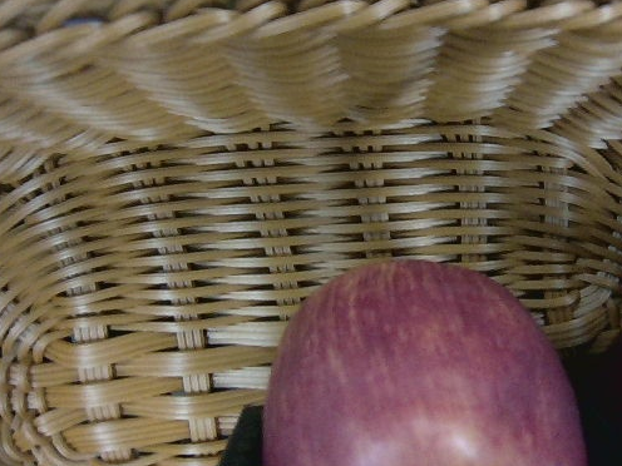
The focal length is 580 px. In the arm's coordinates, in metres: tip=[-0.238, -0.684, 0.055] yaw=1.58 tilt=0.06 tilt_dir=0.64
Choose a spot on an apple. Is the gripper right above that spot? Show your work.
Apple: at (420, 398)
Going straight down, the gripper lands at: (402, 370)
Offset right in the picture ≈ -0.002 m
Offset up in the picture ≈ 0.026 m (measured in the arm's xy plane; from this camera angle, the point appears below the landing spot)
Picture right, in the arm's axes = (cos(yaw), sin(yaw)) = (cos(1.58), sin(1.58)) = (-0.009, 1.000)
Picture up, in the arm's axes = (-sin(yaw), cos(yaw)) = (-1.000, -0.009)
Move = offset right · picture right + offset up · picture up = -0.002 · (-0.009, 1.000) + 0.026 · (-1.000, -0.009) = (-0.026, -0.002) m
Target = tip + move = (-0.238, -0.684) + (-0.026, -0.002) = (-0.264, -0.686) m
Length of the move = √((-0.026)² + (-0.002)²) = 0.026 m
Lined up (within 0.02 m)? 0.026 ≥ 0.02, so no
